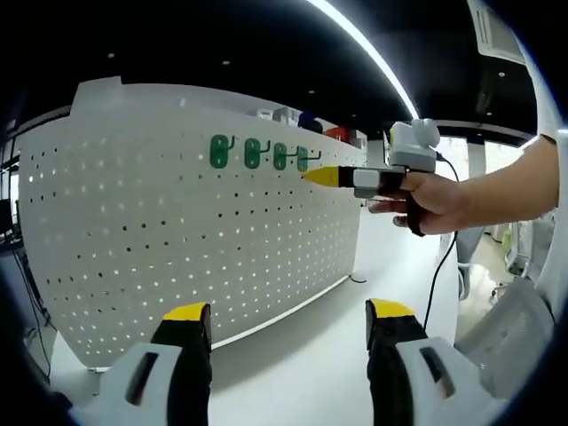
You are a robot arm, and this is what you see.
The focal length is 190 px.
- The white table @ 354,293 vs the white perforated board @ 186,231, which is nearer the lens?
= white perforated board
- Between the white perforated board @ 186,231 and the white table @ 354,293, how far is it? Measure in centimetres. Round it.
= 42
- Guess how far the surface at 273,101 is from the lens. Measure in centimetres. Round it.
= 313
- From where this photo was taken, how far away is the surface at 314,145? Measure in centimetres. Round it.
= 34
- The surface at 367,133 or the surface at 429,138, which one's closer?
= surface at 429,138
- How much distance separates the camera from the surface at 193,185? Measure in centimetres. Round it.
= 21
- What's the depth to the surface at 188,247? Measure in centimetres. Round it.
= 22
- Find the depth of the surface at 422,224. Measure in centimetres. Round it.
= 22
